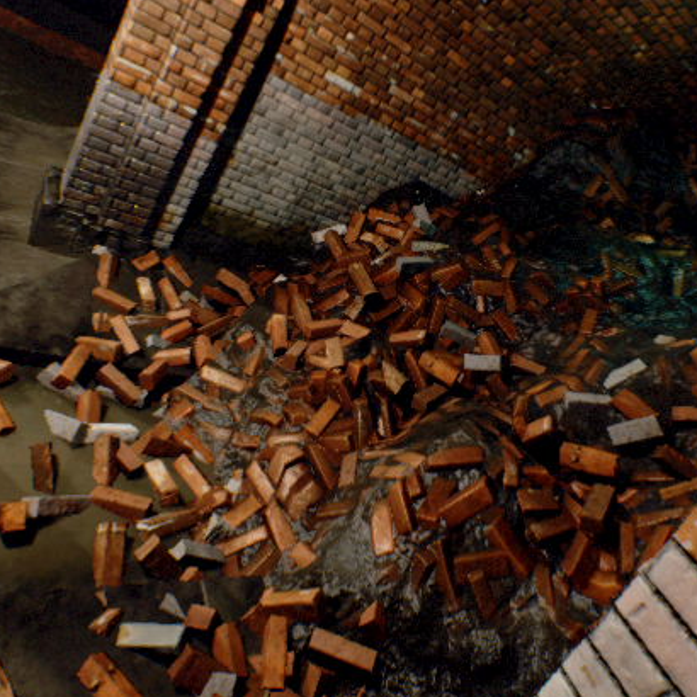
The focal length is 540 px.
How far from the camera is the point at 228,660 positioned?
2753 mm

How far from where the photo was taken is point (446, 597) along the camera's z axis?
9.51 ft

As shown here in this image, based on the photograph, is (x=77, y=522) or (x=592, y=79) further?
(x=592, y=79)

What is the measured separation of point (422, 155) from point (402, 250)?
1.45 meters

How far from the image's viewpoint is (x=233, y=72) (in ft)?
13.8

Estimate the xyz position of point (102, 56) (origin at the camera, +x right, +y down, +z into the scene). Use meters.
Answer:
(-6.67, -7.99, 14.44)

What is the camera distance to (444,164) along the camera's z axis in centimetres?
563

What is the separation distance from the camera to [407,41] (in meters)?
4.57

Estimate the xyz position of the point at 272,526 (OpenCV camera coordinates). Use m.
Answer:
(-0.43, 1.02, 3.45)

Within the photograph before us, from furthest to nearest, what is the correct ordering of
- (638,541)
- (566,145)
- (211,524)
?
1. (566,145)
2. (211,524)
3. (638,541)

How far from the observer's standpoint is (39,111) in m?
14.8

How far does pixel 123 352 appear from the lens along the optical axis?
13.3ft

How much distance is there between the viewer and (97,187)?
451cm

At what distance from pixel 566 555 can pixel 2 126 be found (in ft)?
22.9

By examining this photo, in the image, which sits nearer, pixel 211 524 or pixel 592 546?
pixel 592 546

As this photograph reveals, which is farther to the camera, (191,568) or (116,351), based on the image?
(116,351)

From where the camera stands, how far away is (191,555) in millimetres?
3185

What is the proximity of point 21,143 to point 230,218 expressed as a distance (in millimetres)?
2782

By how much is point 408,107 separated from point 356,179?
88 centimetres

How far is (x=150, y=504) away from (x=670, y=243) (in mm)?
4628

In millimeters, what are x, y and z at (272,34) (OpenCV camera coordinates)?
(-625, -2604, 4247)

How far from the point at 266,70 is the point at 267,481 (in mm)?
3304

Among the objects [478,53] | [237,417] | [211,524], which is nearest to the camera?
[211,524]
